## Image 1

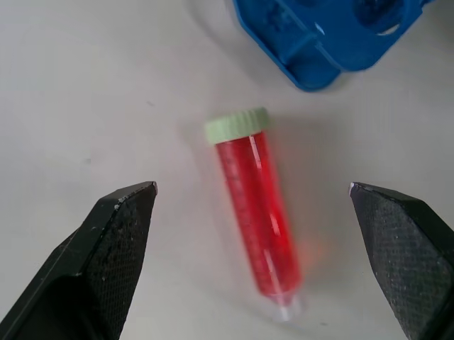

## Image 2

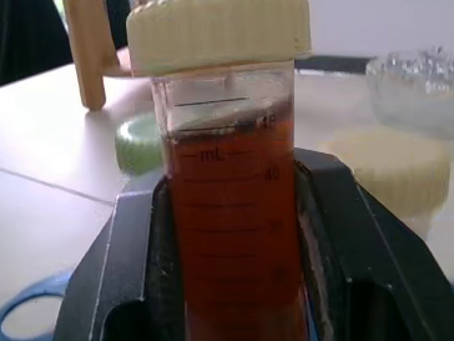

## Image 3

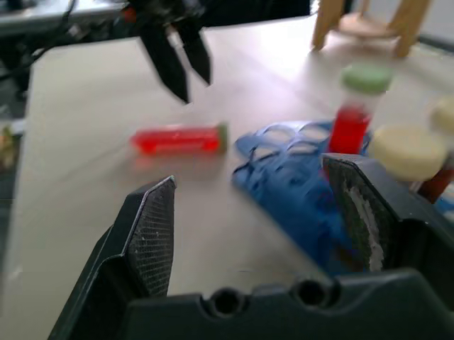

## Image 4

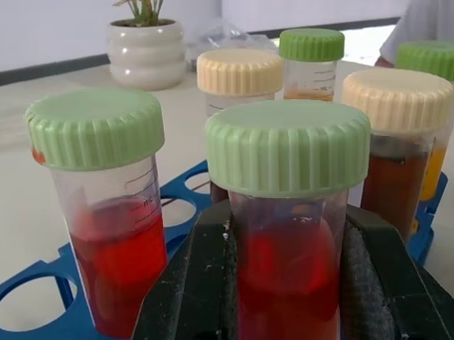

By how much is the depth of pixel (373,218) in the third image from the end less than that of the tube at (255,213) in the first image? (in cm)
7.9 centimetres.
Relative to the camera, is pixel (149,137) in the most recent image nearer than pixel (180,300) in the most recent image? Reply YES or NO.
NO.
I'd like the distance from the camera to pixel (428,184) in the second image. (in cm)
14.1 centimetres.
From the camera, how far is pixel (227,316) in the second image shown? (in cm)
9.0 centimetres.
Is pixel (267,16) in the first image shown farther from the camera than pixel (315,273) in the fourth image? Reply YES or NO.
YES.
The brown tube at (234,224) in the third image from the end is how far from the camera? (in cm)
8.5 centimetres.
